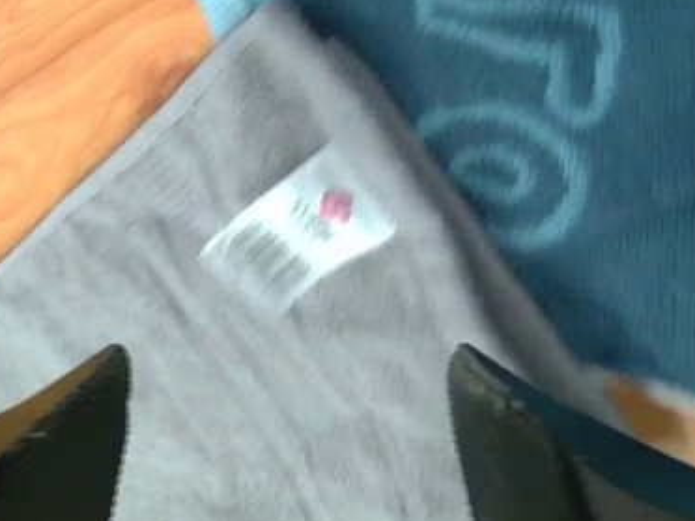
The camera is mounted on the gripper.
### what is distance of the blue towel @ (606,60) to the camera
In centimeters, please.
About 15.5 cm from the camera.

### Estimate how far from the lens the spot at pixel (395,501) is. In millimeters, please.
Roughly 251 mm from the viewpoint.

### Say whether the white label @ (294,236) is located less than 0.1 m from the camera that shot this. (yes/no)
No.

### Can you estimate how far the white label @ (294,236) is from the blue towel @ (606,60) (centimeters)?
Around 9.2 cm, point to point.

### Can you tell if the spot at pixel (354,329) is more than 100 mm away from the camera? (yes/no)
Yes.

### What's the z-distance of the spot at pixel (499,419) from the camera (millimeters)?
Looks like 116 mm.

